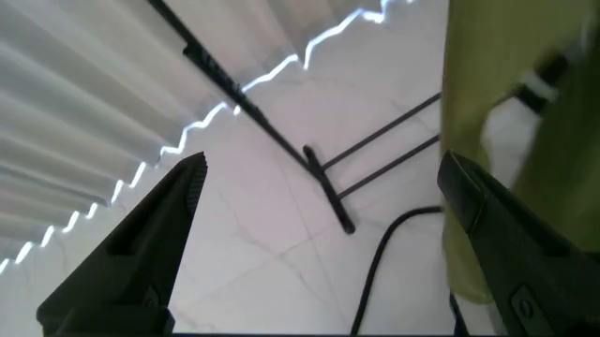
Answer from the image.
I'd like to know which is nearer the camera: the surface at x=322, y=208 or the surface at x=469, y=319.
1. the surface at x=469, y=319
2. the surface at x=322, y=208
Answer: 1
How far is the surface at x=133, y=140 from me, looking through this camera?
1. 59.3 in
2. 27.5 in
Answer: 1
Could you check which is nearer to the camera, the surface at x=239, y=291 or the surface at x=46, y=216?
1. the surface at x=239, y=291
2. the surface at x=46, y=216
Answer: 1
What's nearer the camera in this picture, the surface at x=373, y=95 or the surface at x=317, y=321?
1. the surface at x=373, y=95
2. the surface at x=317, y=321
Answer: 2
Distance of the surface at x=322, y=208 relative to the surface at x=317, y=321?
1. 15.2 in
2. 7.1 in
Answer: 1
